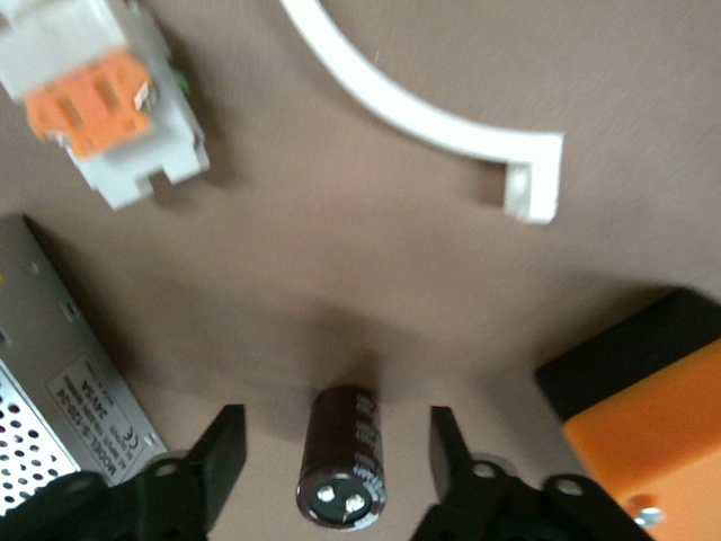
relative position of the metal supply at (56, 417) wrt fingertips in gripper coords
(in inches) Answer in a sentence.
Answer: The fingertips need to go 3.5 inches to the left, 0.7 inches up and 0.9 inches back.
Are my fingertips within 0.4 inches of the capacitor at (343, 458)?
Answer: no
